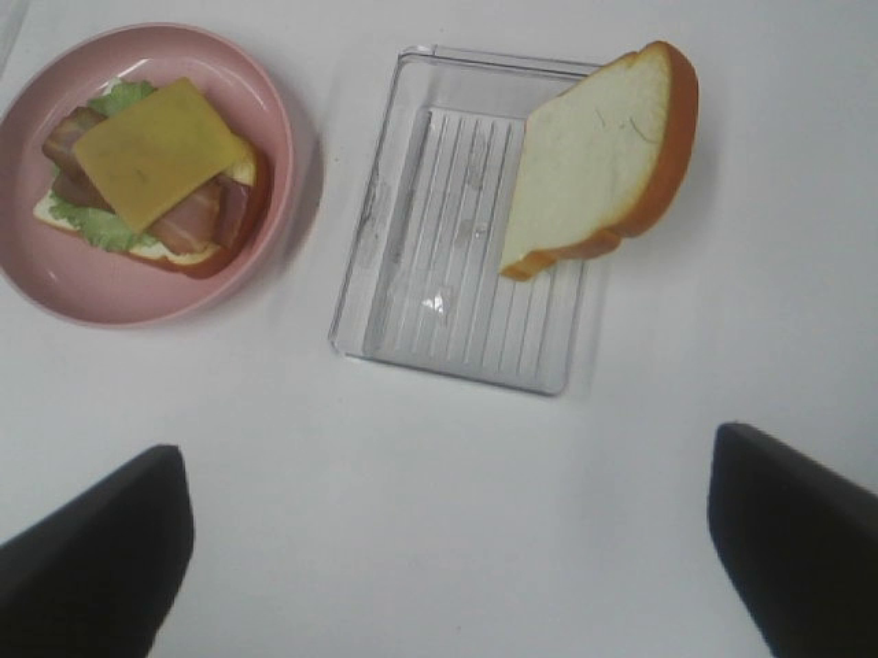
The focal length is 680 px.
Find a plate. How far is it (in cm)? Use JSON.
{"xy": [87, 284], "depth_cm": 44.5}
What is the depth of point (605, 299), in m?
0.418
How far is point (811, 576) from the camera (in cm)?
9.3
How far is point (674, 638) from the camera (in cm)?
36.8
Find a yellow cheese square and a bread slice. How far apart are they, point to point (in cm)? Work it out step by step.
Yellow cheese square: pixel (157, 150), depth ~ 43.1 cm
Bread slice: pixel (608, 144), depth ~ 34.8 cm
Offset across the image ~ 26.2 cm
Depth offset = 43.1 - 34.8 = 8.3 cm
Total distance = sqrt(offset across the image**2 + depth offset**2) = sqrt(26.2**2 + 8.3**2) = 27.5 cm
